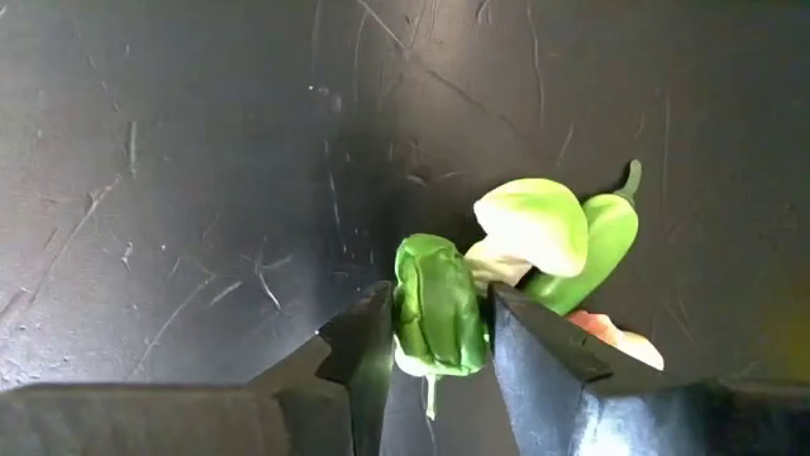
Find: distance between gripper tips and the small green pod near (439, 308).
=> 0.7 in.
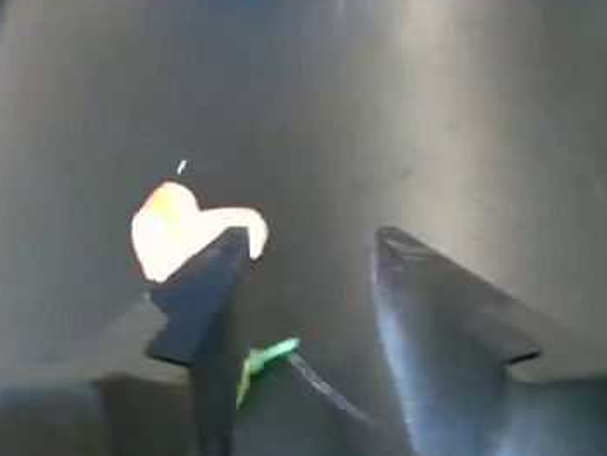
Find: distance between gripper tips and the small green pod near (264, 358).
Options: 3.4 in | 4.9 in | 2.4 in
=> 2.4 in
